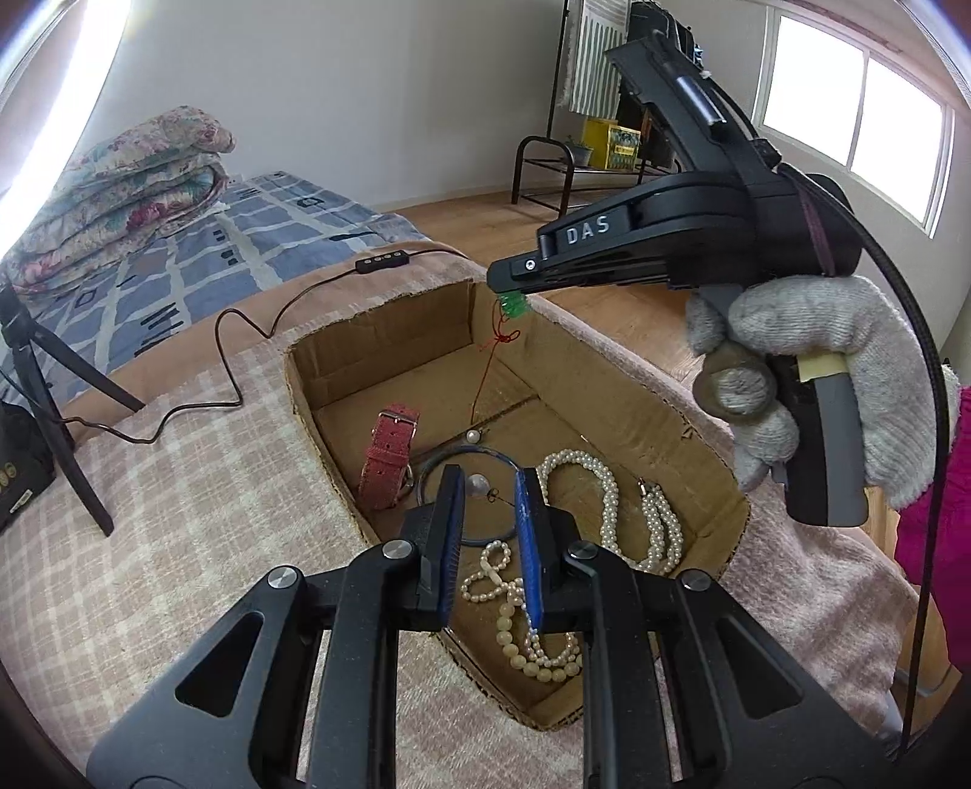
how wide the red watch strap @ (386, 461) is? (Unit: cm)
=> approximately 2.1 cm
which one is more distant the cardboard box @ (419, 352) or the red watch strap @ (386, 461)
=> the cardboard box
